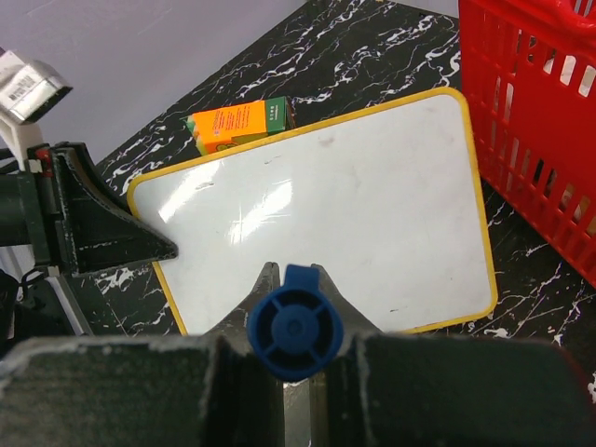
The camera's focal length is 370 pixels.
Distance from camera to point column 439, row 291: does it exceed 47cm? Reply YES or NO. NO
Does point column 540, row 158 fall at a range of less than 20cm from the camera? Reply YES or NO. NO
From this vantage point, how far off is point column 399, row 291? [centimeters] Roughly 32.1cm.
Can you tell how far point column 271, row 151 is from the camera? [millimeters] That's 306mm.
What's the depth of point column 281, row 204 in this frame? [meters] The depth is 0.314m.
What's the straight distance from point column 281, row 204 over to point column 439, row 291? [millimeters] My estimate is 158mm.
